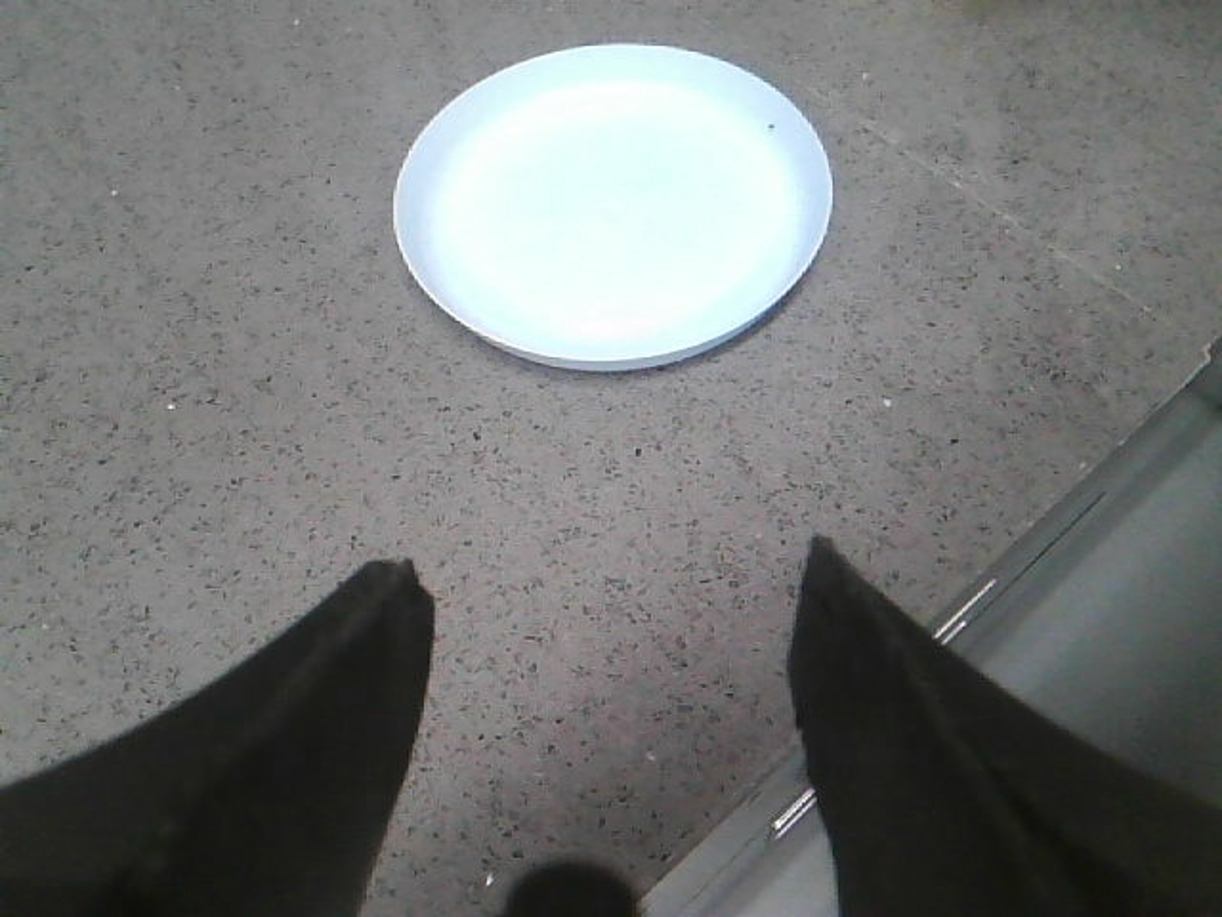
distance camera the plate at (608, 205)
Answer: 41 cm.
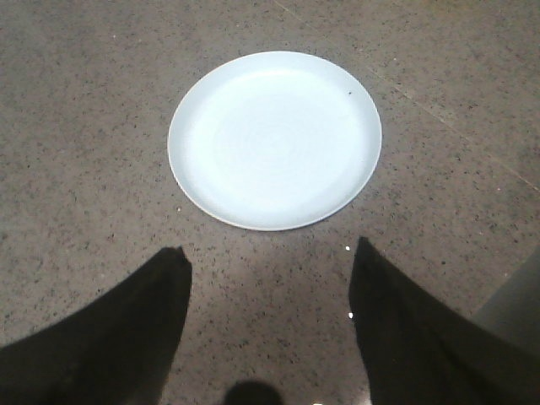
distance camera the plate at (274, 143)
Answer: 37 cm.
